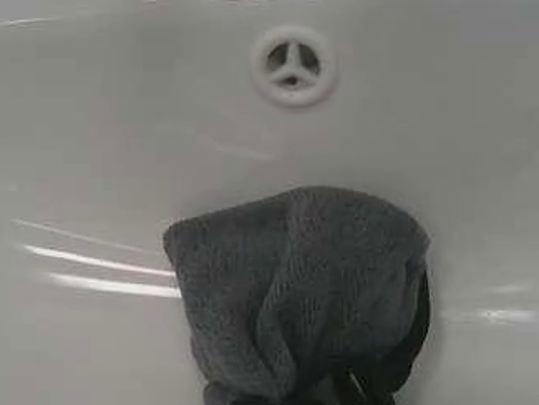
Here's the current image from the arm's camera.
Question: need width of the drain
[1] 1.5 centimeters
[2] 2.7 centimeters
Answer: [2] 2.7 centimeters

